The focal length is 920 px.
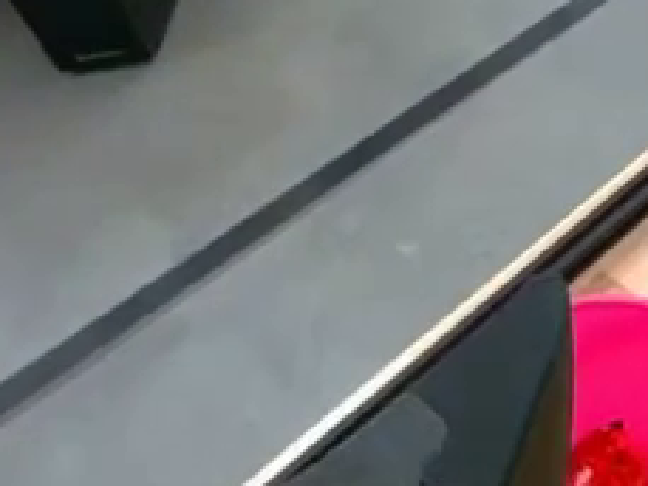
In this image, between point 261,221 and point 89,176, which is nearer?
point 261,221

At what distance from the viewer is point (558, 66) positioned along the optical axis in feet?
6.535

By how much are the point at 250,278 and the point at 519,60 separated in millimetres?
763

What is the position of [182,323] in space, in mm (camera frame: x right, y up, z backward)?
(-248, -146, -1855)

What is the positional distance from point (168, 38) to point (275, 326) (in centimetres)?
106.5

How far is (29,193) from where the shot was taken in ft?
7.463

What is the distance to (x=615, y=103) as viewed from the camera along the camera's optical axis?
1851 millimetres

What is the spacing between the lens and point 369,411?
22.00 inches

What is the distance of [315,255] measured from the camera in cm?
185.3

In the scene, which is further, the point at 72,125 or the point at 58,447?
the point at 72,125

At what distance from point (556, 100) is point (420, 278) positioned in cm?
52.2

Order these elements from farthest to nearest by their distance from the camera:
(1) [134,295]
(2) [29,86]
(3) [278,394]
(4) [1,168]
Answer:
(2) [29,86] > (4) [1,168] > (1) [134,295] > (3) [278,394]

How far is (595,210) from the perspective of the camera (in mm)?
586

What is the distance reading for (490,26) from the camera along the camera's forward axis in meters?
2.161

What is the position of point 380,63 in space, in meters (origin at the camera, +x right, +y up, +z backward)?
(0.135, 0.428, -2.198)

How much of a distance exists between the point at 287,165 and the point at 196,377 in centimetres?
52.1

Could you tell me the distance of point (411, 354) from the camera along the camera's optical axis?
57.2cm

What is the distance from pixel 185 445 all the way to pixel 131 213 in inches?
24.54

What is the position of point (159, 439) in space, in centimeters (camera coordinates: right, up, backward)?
(-26.0, -32.7, -170.2)

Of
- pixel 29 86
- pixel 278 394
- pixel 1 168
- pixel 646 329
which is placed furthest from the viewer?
pixel 29 86

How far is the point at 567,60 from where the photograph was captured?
1989 mm

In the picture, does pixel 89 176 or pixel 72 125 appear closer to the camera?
pixel 89 176

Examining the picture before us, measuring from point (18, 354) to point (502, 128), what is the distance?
3.381ft
